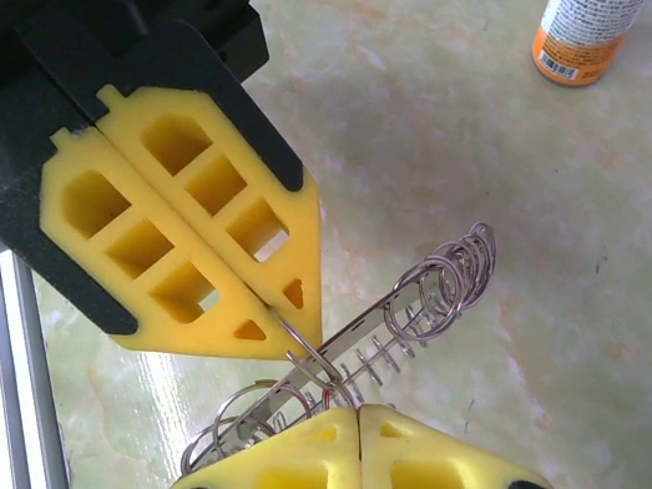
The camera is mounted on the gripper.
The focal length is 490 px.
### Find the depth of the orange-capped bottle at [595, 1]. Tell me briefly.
The range from the camera to the orange-capped bottle at [595, 1] is 25.7 cm.

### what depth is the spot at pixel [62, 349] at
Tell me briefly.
The range from the camera to the spot at pixel [62, 349] is 30.7 cm.

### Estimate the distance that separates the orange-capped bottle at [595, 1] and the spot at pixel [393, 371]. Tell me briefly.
distance from the orange-capped bottle at [595, 1] to the spot at pixel [393, 371] is roughly 23.4 cm

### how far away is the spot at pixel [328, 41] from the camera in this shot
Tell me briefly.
Along the camera's viewing axis, the spot at pixel [328, 41] is 36.1 cm out.

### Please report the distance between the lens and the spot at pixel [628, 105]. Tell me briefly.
From the lens, the spot at pixel [628, 105] is about 31.3 cm away.

